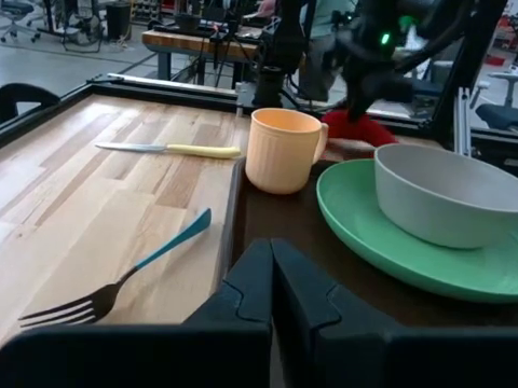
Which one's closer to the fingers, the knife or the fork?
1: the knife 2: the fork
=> 2
